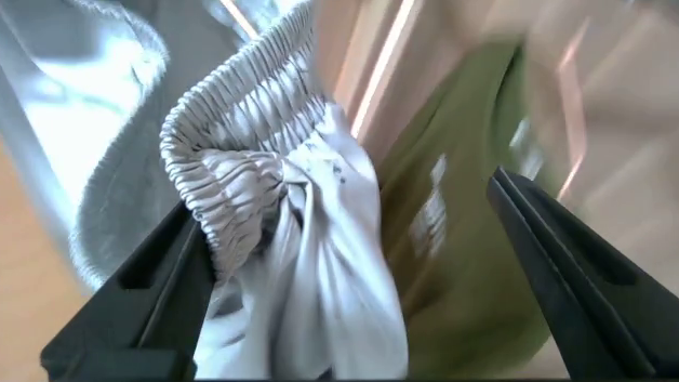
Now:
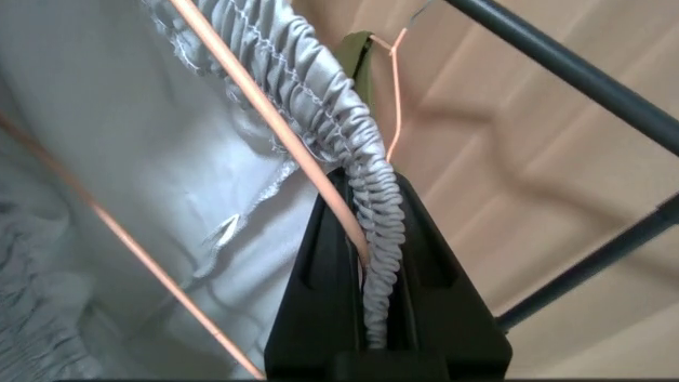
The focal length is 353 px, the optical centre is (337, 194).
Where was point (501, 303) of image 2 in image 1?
hidden
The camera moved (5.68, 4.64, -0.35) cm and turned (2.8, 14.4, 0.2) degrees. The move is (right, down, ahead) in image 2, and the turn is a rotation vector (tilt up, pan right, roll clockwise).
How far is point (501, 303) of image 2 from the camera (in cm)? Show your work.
Match in image 1: hidden, so can't triangulate
Depth by eye ≈ 65.5 cm
